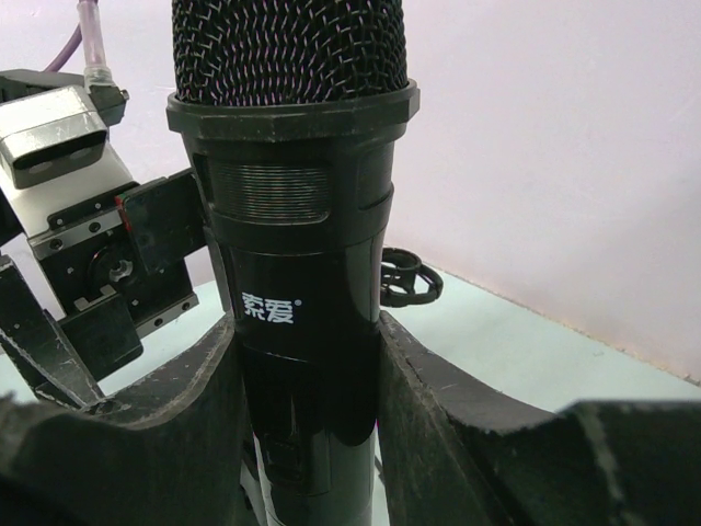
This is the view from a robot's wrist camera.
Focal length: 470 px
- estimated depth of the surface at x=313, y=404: 11cm
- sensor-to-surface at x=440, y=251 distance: 86cm
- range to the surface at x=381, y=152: 9cm
